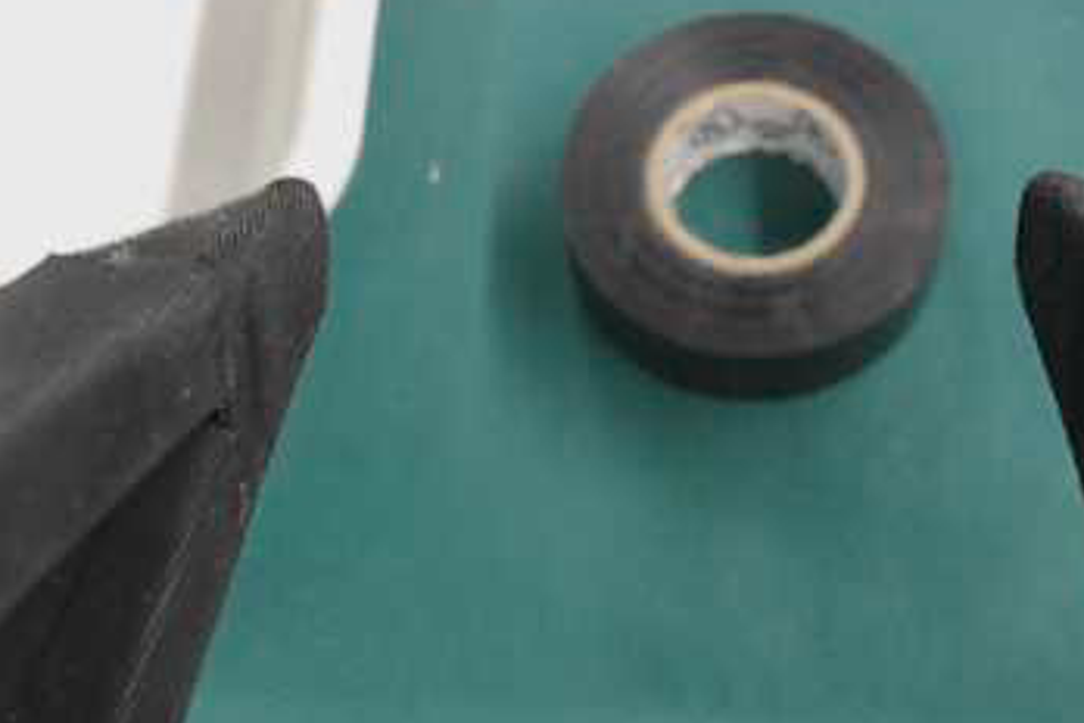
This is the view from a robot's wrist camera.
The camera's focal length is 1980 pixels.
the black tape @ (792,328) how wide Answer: It measures about 6.4 cm.
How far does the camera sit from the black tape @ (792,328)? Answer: It's about 32.2 cm away.
